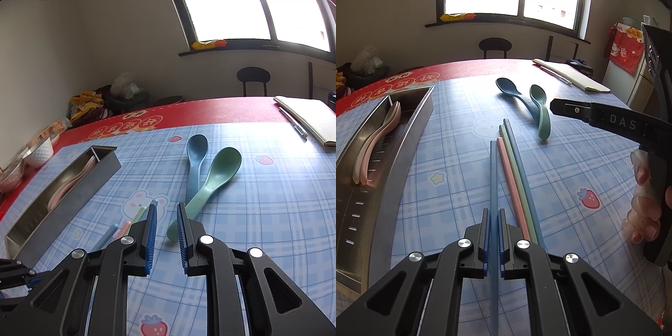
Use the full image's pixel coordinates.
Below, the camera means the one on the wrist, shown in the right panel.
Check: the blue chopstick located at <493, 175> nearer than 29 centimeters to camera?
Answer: Yes
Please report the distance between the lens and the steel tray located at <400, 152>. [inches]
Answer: The camera is 5.1 inches from the steel tray located at <400, 152>.
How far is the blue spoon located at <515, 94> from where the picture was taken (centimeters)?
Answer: The blue spoon located at <515, 94> sits about 26.1 centimeters away.
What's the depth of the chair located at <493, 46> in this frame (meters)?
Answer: Around 0.939 meters.
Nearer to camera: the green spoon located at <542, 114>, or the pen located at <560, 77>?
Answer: the green spoon
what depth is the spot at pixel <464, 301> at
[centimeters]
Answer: Around 8.6 centimeters.
